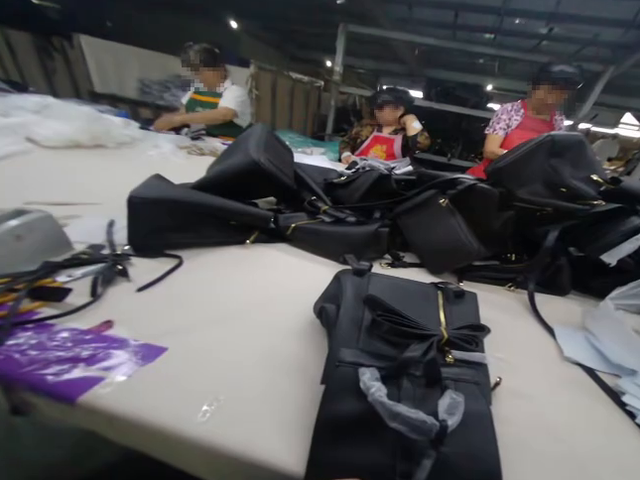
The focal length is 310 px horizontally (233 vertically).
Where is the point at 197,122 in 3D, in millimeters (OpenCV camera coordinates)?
(-666, -883, 2018)

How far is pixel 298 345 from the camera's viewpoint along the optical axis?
1.503 ft

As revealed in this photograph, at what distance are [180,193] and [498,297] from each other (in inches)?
27.65

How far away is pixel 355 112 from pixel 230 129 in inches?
66.74

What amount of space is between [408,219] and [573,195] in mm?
372

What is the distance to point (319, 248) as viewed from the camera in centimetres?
72.7

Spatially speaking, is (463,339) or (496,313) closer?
(463,339)

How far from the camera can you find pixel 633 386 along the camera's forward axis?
0.36m

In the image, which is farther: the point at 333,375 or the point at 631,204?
the point at 631,204

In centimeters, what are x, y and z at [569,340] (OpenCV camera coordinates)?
(44.2, 24.0, 46.7)

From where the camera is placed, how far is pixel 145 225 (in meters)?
0.67

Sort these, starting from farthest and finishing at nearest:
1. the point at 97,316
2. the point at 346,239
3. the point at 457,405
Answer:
the point at 346,239, the point at 97,316, the point at 457,405

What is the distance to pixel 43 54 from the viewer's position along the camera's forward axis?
3.50 m

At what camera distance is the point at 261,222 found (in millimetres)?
764

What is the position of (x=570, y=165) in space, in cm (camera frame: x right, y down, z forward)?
(54.6, -22.0, 59.5)

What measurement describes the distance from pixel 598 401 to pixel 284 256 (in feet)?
2.08

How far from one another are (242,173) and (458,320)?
639mm

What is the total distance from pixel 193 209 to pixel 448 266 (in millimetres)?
539

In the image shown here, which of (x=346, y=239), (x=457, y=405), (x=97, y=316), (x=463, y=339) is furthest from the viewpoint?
(x=346, y=239)

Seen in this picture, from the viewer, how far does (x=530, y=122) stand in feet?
4.59

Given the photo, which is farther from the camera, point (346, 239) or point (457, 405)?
point (346, 239)

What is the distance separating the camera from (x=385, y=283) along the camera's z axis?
507mm

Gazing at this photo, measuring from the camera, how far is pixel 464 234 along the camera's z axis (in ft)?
2.01
